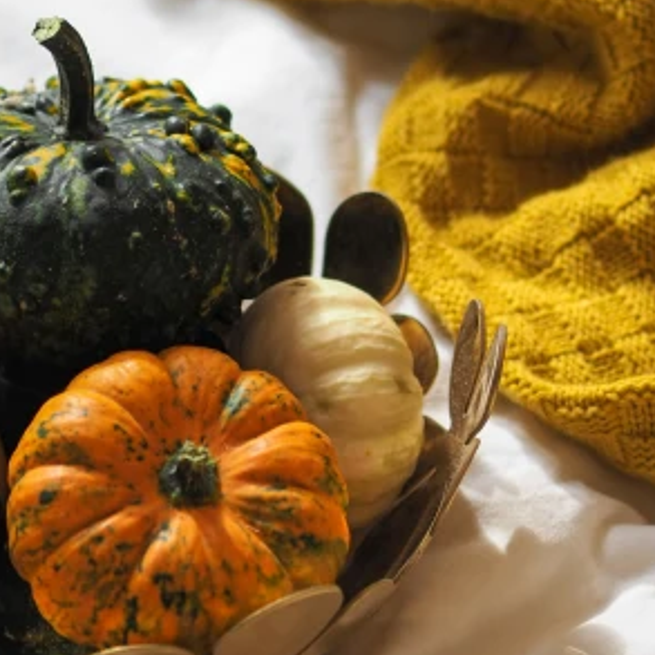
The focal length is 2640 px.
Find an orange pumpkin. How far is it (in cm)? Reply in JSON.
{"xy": [173, 501], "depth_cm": 72.6}
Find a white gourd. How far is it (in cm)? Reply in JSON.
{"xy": [343, 381], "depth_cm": 77.9}
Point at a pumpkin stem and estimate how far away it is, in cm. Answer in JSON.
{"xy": [72, 77], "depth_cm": 78.3}
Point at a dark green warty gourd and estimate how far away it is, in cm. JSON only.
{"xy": [79, 215], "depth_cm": 76.1}
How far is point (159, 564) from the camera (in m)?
0.71
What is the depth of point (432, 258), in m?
0.93
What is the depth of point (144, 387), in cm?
74.3
